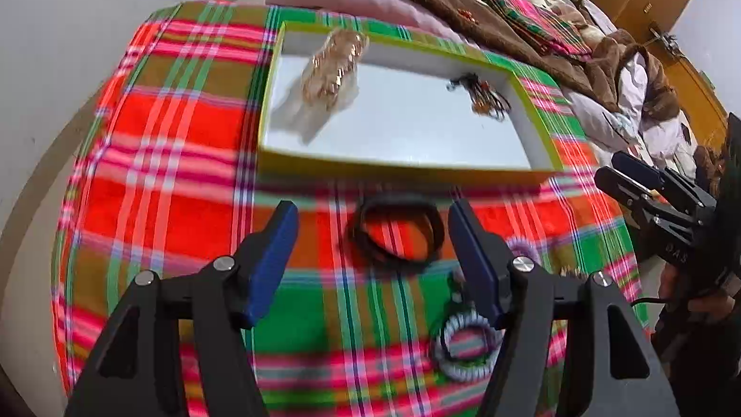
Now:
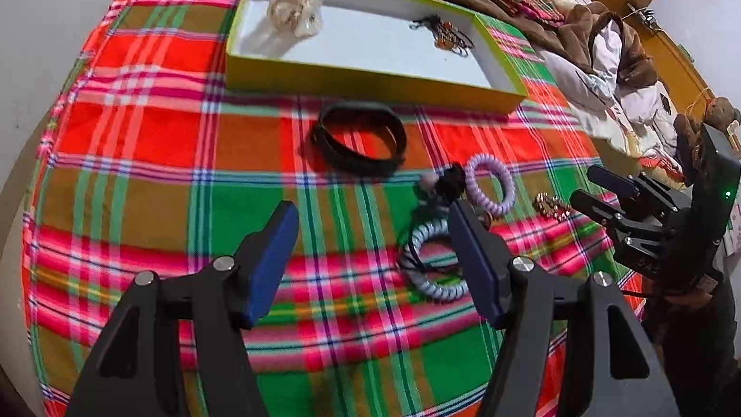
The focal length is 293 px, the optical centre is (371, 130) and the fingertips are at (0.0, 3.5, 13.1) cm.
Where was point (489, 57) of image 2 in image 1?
[526, 121]
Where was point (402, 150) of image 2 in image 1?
[439, 245]
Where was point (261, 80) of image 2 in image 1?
[296, 168]
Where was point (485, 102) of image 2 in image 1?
[521, 179]
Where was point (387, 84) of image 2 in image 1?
[428, 174]
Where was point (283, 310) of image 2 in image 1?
[324, 397]
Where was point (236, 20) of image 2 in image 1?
[266, 91]
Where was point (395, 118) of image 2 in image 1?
[434, 211]
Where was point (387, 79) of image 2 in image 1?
[427, 170]
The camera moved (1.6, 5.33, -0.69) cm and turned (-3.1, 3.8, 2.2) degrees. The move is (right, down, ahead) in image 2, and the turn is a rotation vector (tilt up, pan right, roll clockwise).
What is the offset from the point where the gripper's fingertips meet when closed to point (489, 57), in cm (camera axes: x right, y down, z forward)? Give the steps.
Match in image 1: (526, 121)
Lens distortion: too large to triangulate
Depth by eye ≈ 32.3 cm
Right of the camera ≈ 14.2 cm
Down from the camera ≈ -8.7 cm
Offset = (right, down, depth) − fingertips = (14.2, -8.7, 32.3) − (0.0, 3.5, 13.1) = (14.2, -12.2, 19.2) cm
Would the fingertips close on that exact spot? no
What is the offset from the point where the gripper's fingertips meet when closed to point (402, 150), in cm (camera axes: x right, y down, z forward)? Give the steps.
Match in image 1: (439, 245)
Lens distortion: too large to triangulate
Depth by eye ≈ 20.0 cm
Right of the camera = (x − centre x) × depth ÷ focal length = (402 − 371) × 20.0 ÷ 293 = 2.1 cm
Down from the camera = (y − centre y) × depth ÷ focal length = (150 − 130) × 20.0 ÷ 293 = 1.4 cm
Offset = (right, down, depth) − fingertips = (2.1, 1.4, 20.0) − (0.0, 3.5, 13.1) = (2.1, -2.1, 6.9) cm
Would the fingertips close on that exact spot? no
